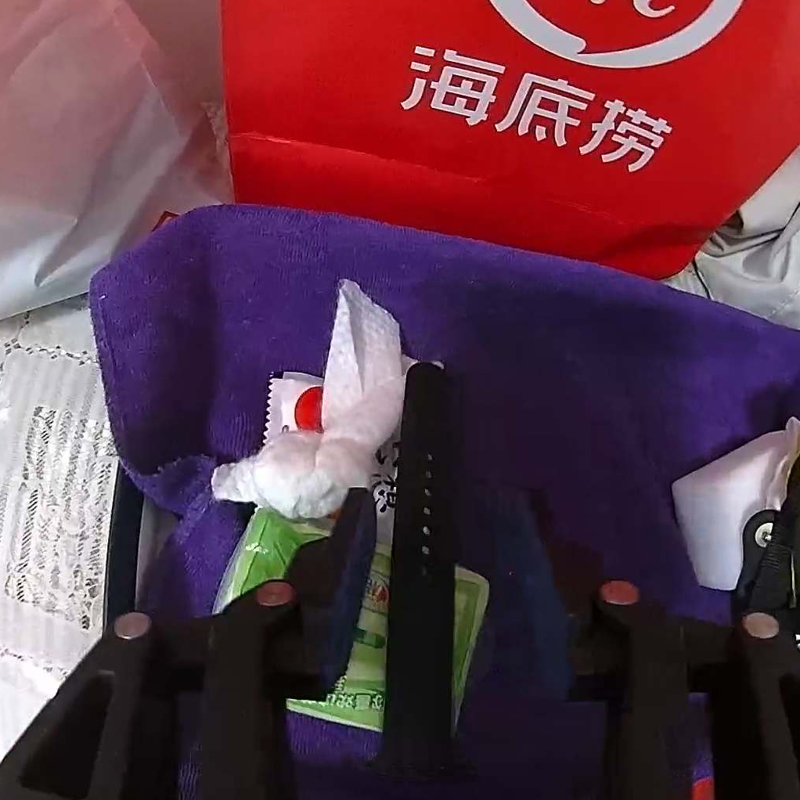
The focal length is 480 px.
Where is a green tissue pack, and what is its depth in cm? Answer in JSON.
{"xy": [370, 661], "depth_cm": 11.2}
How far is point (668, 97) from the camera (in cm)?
13.3
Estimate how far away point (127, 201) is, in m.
0.148
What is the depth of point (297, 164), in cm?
16.9
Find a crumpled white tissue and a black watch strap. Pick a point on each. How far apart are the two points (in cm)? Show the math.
Crumpled white tissue: at (329, 463), depth: about 13.1 cm
Black watch strap: at (423, 542), depth: about 13.1 cm
Gap across the image: about 3.5 cm
Depth gap = 13.1 - 13.1 = 0.0 cm
Straight-line distance = sqrt(gap across the image^2 + depth gap^2) = sqrt(3.5^2 + 0.0^2) = 3.5 cm
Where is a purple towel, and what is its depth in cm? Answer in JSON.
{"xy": [532, 338], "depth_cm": 20.2}
